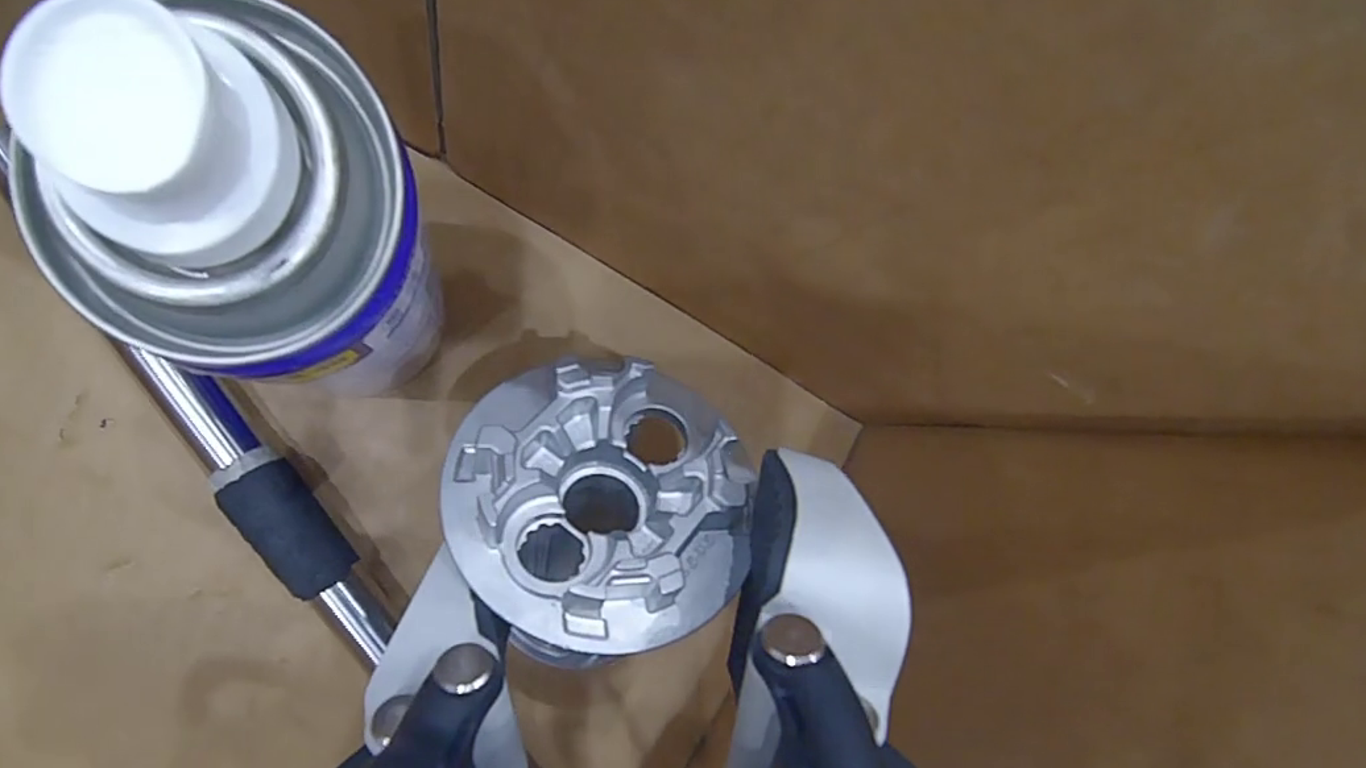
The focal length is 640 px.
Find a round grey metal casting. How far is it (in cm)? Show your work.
Pixel: (593, 514)
Endpoints: (462, 575), (737, 438)
Size in pixels = sqrt((737 - 462)^2 + (575 - 438)^2) = 307 px
True size: about 5.2 cm
Distance from the camera = focal length * true size / size in pixels = 640 * 5.2 / 307 = 10.8 cm
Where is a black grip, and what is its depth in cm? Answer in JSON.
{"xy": [280, 527], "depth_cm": 14.8}
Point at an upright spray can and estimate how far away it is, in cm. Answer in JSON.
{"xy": [216, 215], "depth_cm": 6.4}
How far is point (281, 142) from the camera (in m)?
0.07
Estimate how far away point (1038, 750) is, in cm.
10.9
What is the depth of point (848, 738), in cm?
7.6
